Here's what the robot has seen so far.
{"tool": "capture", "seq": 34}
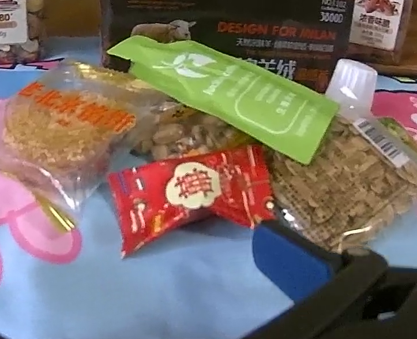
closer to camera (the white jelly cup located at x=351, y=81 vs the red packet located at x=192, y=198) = the red packet
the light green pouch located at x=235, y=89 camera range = 21.9 centimetres
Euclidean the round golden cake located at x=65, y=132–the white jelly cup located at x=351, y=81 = 18.6 centimetres
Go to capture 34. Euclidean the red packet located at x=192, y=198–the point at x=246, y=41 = 17.2 centimetres
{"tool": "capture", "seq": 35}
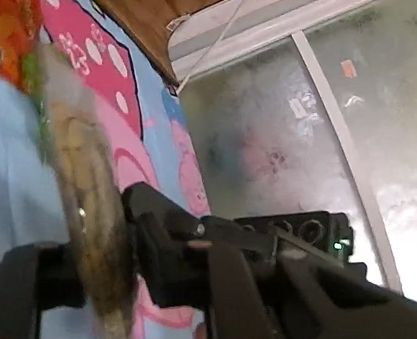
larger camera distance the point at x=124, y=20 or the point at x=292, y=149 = the point at x=292, y=149
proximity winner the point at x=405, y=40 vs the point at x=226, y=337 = the point at x=226, y=337
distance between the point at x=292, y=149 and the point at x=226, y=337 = 66.3 centimetres
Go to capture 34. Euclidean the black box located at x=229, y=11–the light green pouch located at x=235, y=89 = 10.1 centimetres
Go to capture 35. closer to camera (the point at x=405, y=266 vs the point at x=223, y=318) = the point at x=223, y=318
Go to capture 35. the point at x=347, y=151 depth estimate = 68.3 centimetres
